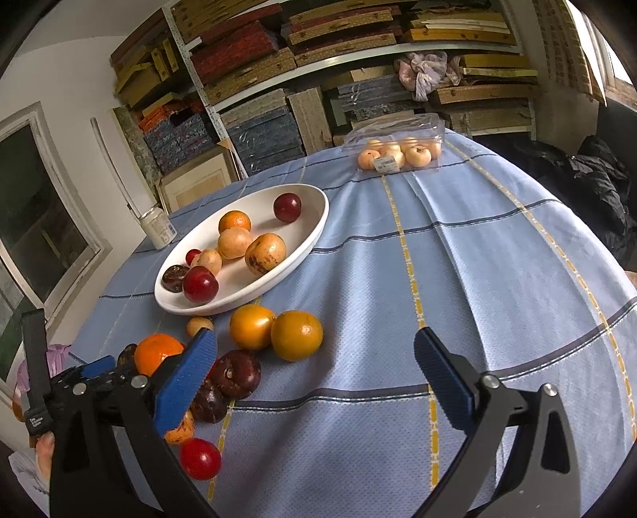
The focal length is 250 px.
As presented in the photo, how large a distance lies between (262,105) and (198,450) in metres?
1.415

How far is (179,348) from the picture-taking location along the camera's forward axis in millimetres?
162

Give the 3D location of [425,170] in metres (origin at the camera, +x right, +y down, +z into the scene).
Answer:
(0.172, -0.142, 0.334)

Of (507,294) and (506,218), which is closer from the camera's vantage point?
(507,294)

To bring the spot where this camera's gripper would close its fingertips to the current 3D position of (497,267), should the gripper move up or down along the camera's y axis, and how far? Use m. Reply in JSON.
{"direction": "up", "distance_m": 0.032}

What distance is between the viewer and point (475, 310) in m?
0.150

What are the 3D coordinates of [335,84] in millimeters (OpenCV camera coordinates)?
(110, -945, 1049)

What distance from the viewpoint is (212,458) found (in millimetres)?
113

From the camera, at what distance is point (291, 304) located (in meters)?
0.223

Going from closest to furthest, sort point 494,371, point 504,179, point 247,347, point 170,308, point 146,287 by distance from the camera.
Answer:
point 494,371
point 247,347
point 170,308
point 504,179
point 146,287

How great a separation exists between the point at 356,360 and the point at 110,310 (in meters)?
0.478

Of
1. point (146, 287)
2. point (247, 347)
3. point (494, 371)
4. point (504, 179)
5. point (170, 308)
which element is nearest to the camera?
point (494, 371)

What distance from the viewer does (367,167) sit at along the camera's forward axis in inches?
15.41

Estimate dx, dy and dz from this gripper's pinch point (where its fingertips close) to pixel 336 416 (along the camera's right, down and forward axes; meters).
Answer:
(0.013, 0.061, 0.003)

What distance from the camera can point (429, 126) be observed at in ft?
0.958

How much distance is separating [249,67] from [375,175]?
3.634 feet

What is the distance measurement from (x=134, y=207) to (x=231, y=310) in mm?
1531

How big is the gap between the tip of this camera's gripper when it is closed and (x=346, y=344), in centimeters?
5.1

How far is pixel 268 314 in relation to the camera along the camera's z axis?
18.7cm

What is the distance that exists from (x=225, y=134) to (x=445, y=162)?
1283 millimetres

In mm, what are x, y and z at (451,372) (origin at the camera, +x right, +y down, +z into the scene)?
(48, 39, 70)

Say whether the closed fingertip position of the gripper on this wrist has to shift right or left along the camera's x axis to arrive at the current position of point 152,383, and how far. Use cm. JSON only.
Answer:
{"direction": "left", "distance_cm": 5.7}

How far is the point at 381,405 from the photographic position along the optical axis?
0.424 ft

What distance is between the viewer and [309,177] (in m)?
0.466

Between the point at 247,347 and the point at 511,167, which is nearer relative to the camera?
the point at 247,347

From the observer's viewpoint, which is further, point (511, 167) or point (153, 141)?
point (153, 141)

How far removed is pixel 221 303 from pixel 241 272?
0.258ft
